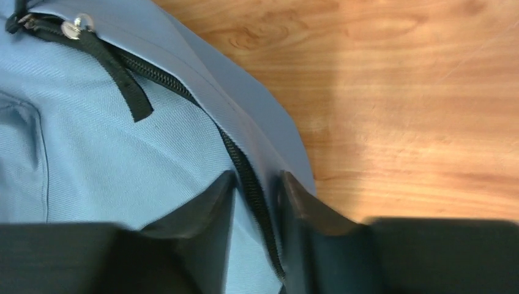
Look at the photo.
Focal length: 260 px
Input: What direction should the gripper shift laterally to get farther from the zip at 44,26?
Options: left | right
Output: right
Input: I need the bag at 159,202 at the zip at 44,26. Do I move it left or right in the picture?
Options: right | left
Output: left
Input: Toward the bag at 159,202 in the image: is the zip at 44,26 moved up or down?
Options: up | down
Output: down
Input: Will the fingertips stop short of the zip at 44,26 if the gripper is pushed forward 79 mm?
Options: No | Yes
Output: No
